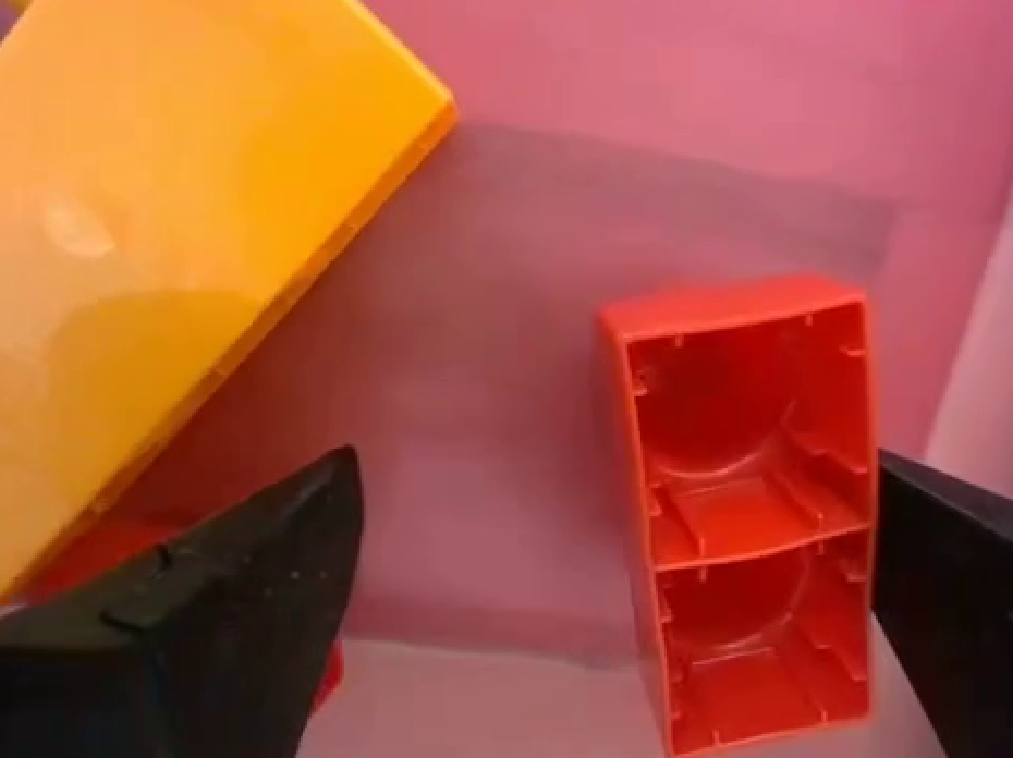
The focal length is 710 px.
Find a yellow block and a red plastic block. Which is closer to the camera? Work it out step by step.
Yellow block: at (192, 123), depth ≈ 7.7 cm
Red plastic block: at (739, 358), depth ≈ 10.7 cm
Compare the depths: 7.7 < 10.7
Closer to the camera: yellow block
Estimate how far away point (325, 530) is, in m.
0.089
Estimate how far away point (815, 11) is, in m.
0.115
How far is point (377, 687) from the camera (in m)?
0.137
